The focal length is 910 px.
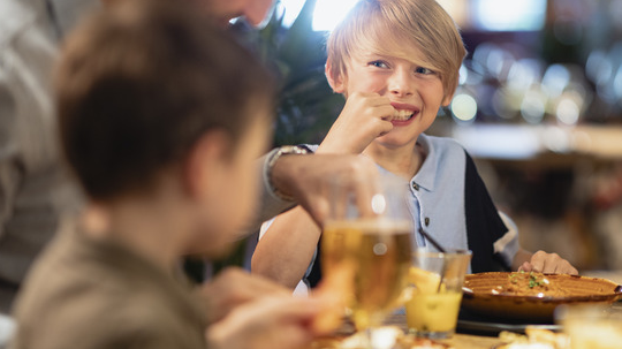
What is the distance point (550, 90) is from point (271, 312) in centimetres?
950

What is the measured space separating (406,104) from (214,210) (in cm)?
115

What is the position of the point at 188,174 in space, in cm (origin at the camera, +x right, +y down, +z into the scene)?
(-11, 0, 82)

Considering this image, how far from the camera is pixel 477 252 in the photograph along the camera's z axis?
204 cm

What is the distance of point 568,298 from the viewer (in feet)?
4.47

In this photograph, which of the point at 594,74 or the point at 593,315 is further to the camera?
the point at 594,74

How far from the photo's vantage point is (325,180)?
1.31 meters

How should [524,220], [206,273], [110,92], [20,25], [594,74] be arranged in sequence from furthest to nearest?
[594,74] → [524,220] → [206,273] → [20,25] → [110,92]

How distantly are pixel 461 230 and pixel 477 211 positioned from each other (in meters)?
0.08

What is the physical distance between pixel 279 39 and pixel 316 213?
1.33 metres

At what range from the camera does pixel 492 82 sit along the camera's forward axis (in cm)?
1017

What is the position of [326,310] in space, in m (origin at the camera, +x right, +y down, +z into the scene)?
(0.02, 0.13, 0.91)

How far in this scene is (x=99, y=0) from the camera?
124 centimetres

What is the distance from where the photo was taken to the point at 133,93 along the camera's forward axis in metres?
0.78

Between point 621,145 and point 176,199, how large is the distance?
6.63 m

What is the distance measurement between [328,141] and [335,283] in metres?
0.76

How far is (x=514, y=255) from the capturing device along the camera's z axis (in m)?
2.08

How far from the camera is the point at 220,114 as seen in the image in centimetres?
82

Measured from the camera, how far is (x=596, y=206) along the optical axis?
662cm

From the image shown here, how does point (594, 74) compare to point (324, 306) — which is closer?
point (324, 306)

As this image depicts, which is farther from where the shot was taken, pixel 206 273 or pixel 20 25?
pixel 206 273

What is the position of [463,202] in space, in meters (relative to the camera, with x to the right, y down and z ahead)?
(0.35, 0.06, 2.08)

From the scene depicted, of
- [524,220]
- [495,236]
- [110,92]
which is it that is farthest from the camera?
[524,220]
